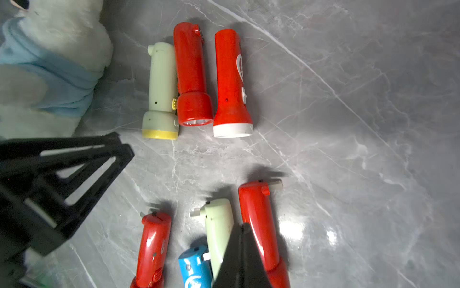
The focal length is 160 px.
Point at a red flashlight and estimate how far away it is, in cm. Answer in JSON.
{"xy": [232, 120], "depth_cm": 17.4}
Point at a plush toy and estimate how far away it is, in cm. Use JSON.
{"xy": [56, 48], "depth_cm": 20.2}
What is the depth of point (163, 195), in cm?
25.6
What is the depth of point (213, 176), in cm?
23.1
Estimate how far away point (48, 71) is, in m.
0.202
